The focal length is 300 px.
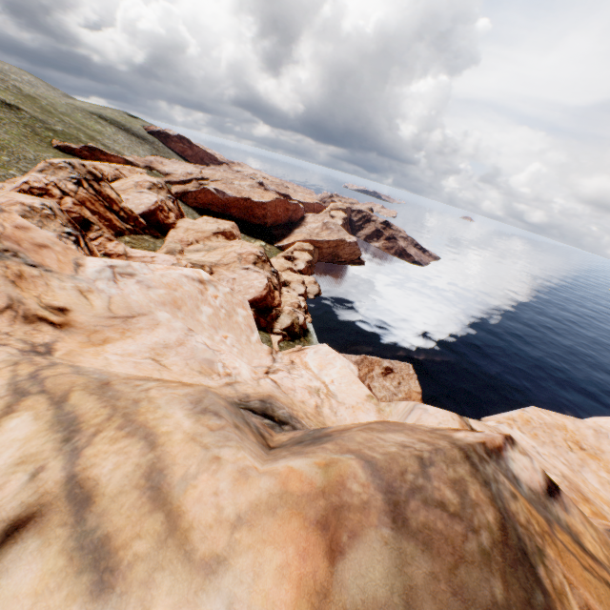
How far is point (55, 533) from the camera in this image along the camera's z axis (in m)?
3.09

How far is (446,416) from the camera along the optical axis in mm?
10625

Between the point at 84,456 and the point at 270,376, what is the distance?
814 cm

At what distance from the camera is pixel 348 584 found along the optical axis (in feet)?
9.77

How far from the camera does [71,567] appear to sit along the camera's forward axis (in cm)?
285

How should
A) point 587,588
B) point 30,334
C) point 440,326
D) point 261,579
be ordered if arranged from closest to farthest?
point 261,579 < point 587,588 < point 30,334 < point 440,326

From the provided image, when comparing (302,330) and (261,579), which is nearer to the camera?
(261,579)

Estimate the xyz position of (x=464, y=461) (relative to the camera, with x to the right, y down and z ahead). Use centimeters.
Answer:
(237, 232, 452)

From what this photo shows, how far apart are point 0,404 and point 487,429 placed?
44.6 ft

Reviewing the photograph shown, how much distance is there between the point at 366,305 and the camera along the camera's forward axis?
6681 centimetres

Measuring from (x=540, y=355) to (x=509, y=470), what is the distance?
80.4 m

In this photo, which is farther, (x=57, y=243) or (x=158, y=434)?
(x=57, y=243)

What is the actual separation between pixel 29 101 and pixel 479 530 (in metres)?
102

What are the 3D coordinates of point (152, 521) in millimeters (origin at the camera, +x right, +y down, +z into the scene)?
(-1626, 2319, 3262)

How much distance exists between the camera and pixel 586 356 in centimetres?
7450

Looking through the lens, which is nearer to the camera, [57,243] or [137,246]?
[57,243]

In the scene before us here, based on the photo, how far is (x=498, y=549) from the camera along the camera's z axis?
3.53 meters

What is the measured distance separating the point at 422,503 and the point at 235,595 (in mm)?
2360

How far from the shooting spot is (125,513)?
3.32 meters

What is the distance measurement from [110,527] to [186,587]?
1045mm

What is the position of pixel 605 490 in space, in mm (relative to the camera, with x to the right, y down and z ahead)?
(10753, 6629, 10906)

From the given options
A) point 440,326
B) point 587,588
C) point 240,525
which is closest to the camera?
point 240,525

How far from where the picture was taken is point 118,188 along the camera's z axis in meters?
54.5
